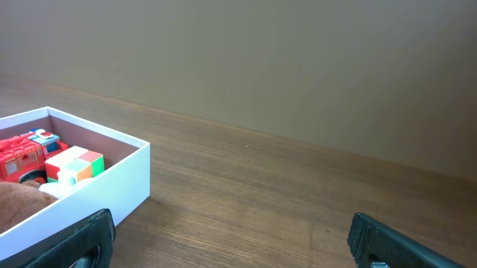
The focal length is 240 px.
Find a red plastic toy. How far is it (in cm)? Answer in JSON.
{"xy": [27, 149], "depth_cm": 30.2}
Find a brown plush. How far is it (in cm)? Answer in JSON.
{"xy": [24, 200], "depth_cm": 22.3}
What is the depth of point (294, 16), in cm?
51.6
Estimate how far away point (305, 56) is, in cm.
54.4
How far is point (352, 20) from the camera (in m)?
0.499
